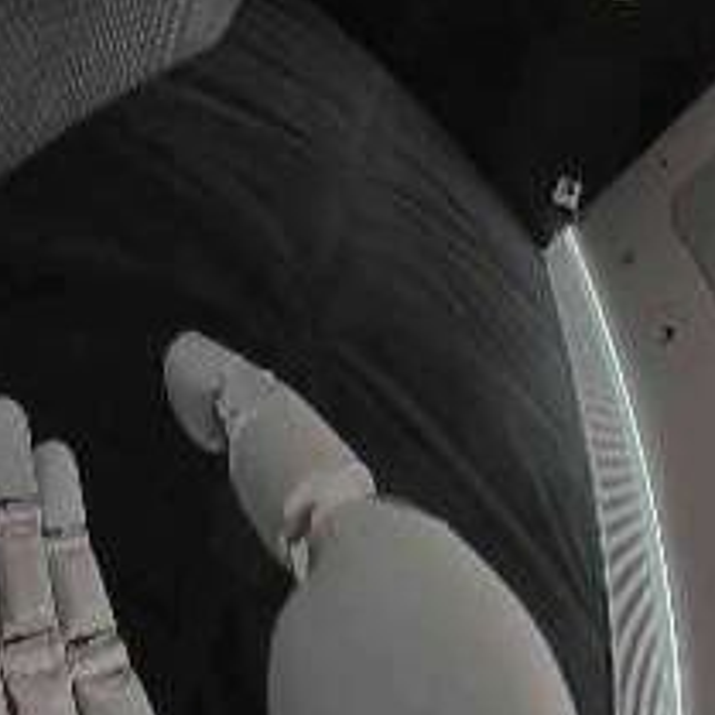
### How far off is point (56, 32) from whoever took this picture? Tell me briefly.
About 11.0 in.

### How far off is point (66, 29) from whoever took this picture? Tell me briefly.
About 11.4 in.

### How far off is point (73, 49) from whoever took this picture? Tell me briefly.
About 12.4 in.

